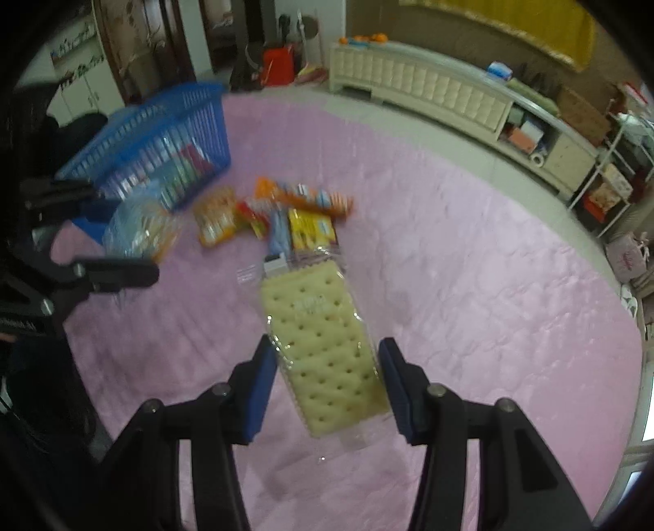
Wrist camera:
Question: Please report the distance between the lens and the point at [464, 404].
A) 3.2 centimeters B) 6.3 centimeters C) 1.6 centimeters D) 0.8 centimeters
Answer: B) 6.3 centimeters

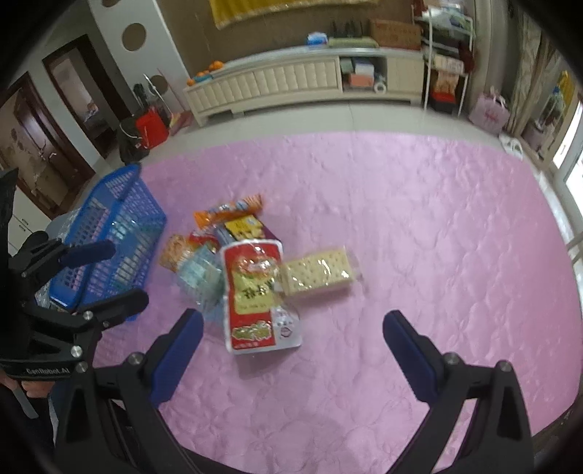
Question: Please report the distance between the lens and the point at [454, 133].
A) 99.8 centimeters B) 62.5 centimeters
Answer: A) 99.8 centimeters

